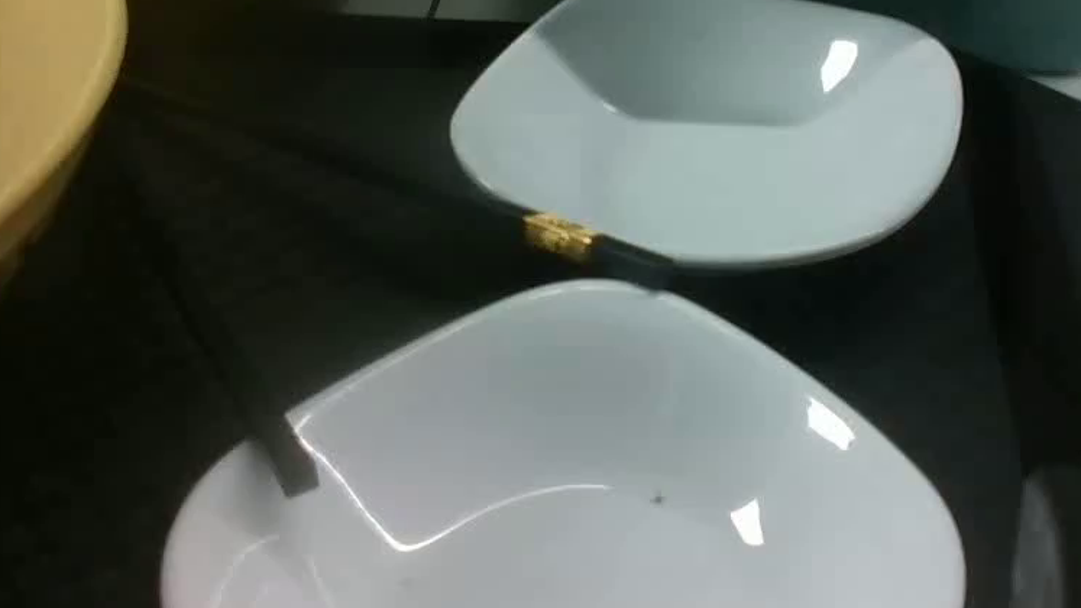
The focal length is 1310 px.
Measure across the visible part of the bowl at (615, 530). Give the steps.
Physical size: about 14.0 cm
Edges: (188, 498), (939, 498)
Size in pixels = 939 - 188 = 751 px
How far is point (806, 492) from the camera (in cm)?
26.6
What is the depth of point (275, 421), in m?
0.254
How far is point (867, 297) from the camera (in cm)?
33.4
